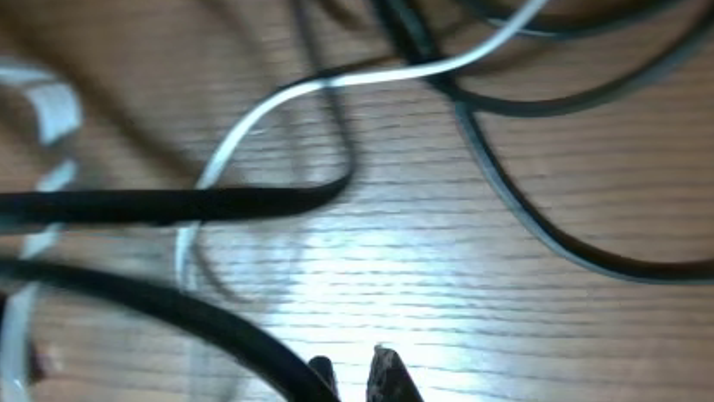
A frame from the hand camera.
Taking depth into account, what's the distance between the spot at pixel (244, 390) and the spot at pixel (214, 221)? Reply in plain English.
The straight-line distance between the spot at pixel (244, 390) and the spot at pixel (214, 221) is 6.7 centimeters.
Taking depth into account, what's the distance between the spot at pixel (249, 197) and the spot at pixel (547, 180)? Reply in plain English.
The straight-line distance between the spot at pixel (249, 197) and the spot at pixel (547, 180) is 9.5 centimeters.
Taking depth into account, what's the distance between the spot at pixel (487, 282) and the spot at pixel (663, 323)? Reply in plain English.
The straight-line distance between the spot at pixel (487, 282) and the spot at pixel (663, 323) is 5.7 centimeters.
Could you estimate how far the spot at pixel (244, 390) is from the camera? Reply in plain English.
The camera depth at the spot at pixel (244, 390) is 20.8 centimeters.
